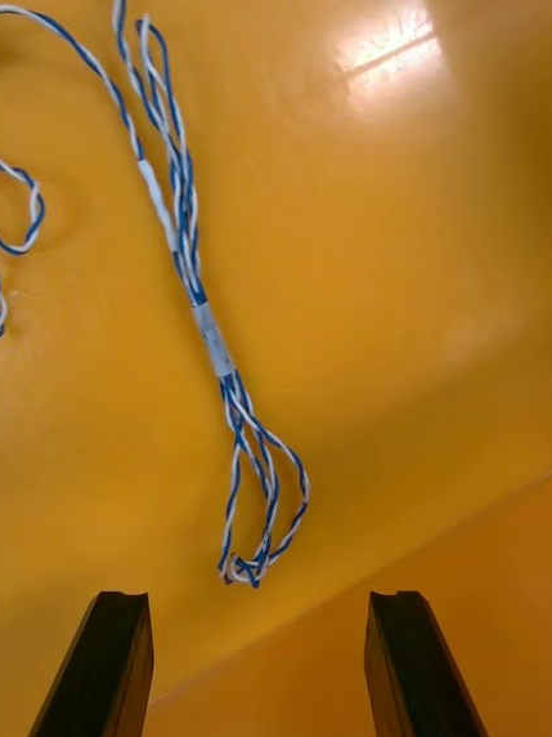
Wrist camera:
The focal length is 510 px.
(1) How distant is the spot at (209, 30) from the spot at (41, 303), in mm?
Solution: 79 millimetres
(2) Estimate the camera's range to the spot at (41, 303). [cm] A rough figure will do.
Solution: 13 centimetres
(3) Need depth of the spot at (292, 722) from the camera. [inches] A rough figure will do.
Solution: 5 inches
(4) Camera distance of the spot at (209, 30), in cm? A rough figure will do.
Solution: 12 centimetres
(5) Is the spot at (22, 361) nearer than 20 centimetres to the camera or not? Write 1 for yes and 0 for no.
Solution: 1
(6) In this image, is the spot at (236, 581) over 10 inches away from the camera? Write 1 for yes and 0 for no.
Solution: 0
